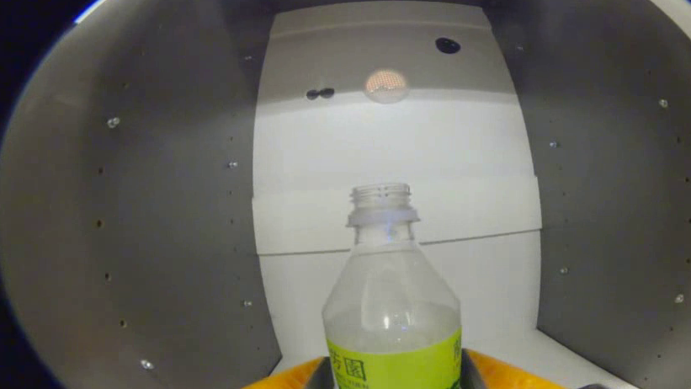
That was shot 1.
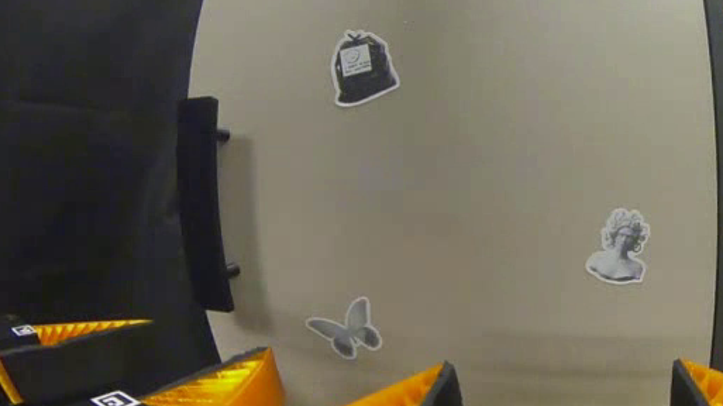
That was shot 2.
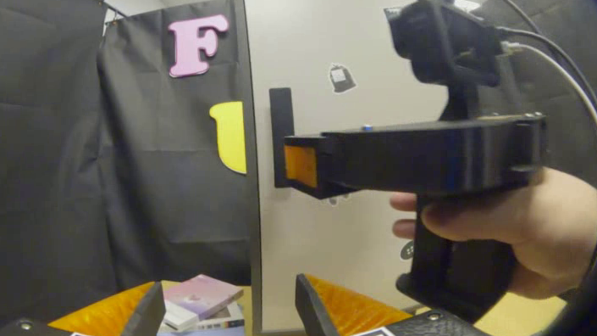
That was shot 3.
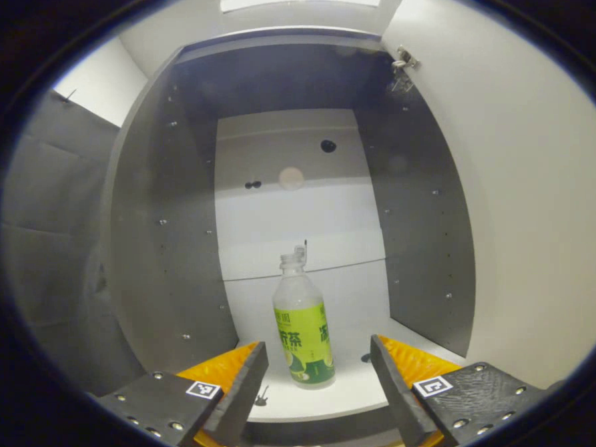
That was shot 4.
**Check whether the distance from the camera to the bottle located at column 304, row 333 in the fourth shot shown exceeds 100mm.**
yes

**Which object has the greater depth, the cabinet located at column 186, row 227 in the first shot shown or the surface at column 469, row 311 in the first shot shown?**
surface at column 469, row 311 in the first shot shown

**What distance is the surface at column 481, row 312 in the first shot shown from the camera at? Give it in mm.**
290

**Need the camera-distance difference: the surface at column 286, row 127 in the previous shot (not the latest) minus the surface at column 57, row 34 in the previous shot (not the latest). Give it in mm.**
-214

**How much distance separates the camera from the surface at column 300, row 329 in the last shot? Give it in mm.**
219

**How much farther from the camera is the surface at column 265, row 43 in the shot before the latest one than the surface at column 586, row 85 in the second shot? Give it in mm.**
160

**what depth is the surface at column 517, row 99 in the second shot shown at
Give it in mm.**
231

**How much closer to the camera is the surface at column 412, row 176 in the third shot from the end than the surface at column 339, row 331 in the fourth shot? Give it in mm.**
178

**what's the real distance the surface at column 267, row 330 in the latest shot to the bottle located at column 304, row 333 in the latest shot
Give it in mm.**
268

